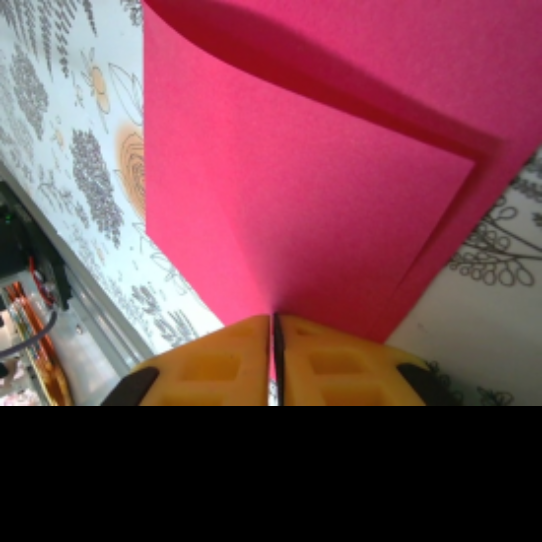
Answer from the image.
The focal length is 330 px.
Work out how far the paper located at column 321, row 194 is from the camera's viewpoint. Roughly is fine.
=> 66 mm
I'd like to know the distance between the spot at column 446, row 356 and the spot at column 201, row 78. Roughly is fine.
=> 79 mm
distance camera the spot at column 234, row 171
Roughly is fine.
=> 82 mm
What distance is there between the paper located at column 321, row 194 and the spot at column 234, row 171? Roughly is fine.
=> 26 mm
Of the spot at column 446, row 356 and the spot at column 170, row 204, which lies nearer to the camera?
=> The spot at column 446, row 356
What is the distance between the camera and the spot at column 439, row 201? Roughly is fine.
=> 51 mm
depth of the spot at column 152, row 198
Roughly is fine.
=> 122 mm
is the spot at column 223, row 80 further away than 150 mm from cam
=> Nope
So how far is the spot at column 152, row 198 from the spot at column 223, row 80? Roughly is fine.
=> 64 mm
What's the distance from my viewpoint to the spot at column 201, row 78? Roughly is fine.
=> 80 mm
